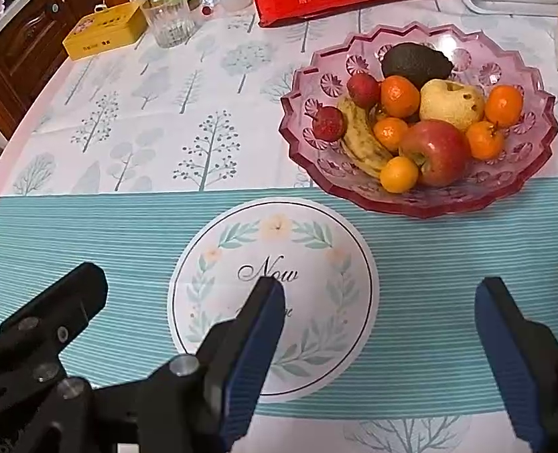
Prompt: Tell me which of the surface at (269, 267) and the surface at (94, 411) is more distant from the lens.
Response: surface at (269, 267)

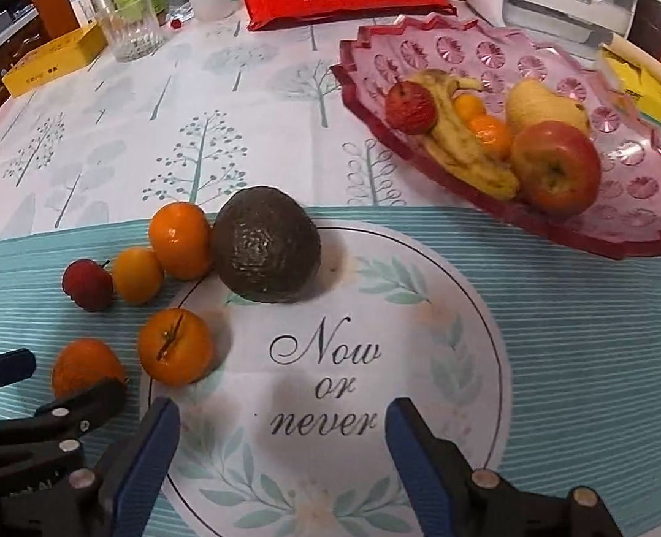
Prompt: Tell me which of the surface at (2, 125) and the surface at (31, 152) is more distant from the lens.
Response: surface at (2, 125)

